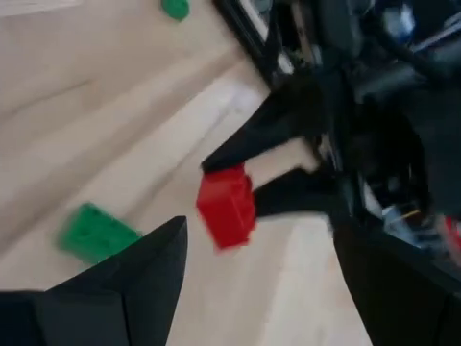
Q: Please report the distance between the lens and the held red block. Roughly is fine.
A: 0.15 meters
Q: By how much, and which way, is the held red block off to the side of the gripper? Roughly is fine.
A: Left: 0.01 meters
